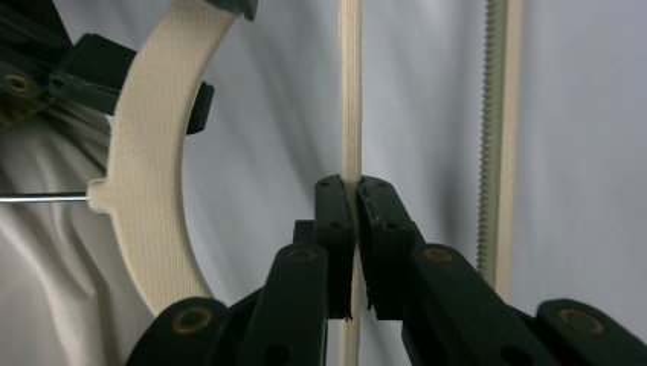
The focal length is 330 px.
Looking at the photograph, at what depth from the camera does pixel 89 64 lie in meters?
0.079

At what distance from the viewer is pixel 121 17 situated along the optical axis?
177 millimetres

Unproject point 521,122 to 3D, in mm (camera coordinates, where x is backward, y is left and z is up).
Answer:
(-132, -79, 24)

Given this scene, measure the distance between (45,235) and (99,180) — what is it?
0.617 feet

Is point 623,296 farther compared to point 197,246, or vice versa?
point 197,246

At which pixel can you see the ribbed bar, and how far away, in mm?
[498,115], 126 mm

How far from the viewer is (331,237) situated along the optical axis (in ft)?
0.241

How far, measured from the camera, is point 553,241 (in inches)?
5.50

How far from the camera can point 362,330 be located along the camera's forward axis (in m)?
0.170

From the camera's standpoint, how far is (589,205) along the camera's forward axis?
0.134 m

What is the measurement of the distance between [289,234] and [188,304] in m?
0.116

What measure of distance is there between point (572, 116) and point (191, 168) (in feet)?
0.589

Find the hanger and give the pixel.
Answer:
[350,92]

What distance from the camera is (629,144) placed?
0.127 meters

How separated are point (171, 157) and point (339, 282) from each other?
0.162ft

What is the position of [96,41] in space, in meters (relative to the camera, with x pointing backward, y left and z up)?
(-0.083, 0.057, 0.035)

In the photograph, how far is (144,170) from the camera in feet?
0.251

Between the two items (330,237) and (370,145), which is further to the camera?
(370,145)

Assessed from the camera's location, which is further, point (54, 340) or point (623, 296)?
point (54, 340)
